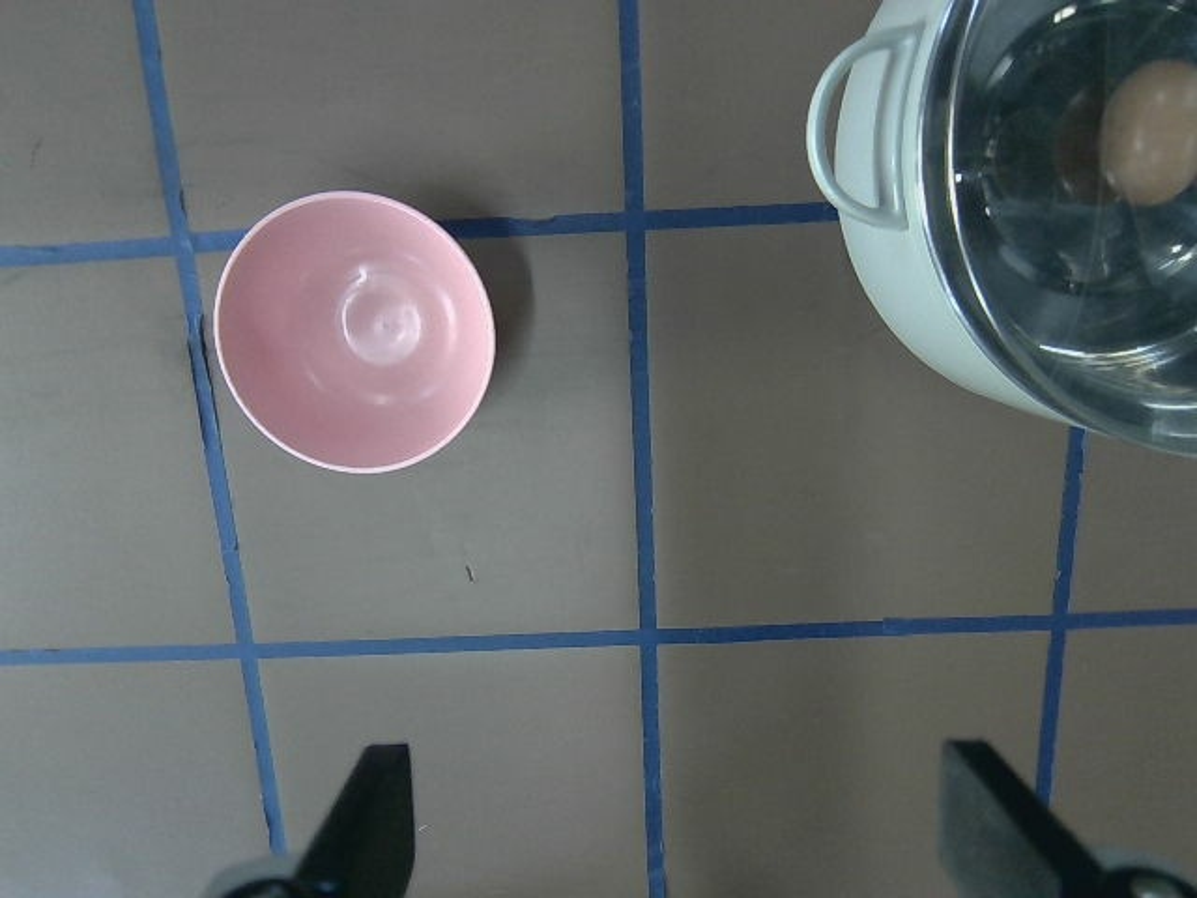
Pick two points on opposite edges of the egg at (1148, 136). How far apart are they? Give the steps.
Physical span ~ 5.8 cm
Endpoints: (1148, 64), (1148, 204)
Apparent span = 204 - 64 = 140 px
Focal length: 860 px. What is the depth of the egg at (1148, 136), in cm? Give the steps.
Distance = focal length * physical span / apparent span = 860 * 5.8 / 140 = 35.6 cm
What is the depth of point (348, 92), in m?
0.436
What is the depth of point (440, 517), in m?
0.492
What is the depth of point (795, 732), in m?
0.523
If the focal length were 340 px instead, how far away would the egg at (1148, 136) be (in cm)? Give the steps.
Distance = focal length * physical span / apparent span = 340 * 5.8 / 140 = 14.1 cm
